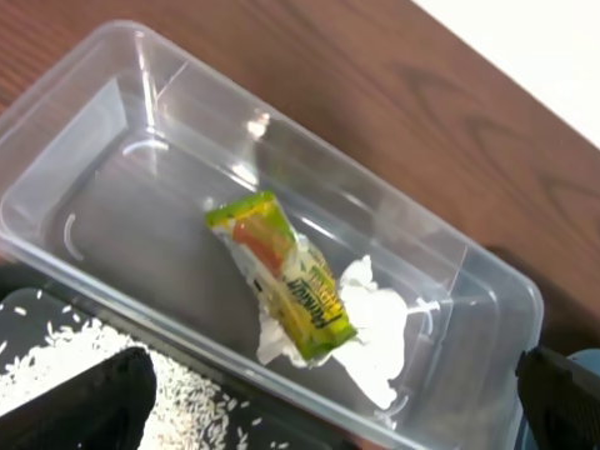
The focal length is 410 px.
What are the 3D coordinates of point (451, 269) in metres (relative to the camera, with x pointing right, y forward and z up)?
(0.116, 0.301, -0.034)

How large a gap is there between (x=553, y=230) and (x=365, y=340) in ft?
0.91

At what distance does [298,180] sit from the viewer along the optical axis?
1.033 feet

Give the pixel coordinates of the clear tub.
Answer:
(146, 225)

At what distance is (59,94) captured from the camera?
0.22m

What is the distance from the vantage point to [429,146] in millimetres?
406

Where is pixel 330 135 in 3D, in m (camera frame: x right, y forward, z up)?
(0.029, 0.373, 0.082)

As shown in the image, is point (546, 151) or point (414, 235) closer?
point (414, 235)

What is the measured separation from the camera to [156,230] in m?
0.31

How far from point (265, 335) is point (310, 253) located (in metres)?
0.07

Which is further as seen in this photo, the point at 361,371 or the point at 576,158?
the point at 576,158

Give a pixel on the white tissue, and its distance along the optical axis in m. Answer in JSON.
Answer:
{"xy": [370, 340], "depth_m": 0.297}

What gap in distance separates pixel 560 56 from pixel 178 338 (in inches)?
18.74

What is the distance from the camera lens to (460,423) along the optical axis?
26.8 cm

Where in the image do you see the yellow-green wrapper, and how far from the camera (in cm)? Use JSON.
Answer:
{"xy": [285, 286], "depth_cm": 28.4}

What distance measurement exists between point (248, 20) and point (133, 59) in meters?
0.17

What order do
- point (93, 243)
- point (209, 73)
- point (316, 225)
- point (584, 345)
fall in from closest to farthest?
point (209, 73) → point (93, 243) → point (316, 225) → point (584, 345)

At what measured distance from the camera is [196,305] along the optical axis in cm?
30.0

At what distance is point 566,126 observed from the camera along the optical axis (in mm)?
480

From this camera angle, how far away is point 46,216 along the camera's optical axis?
0.924 ft
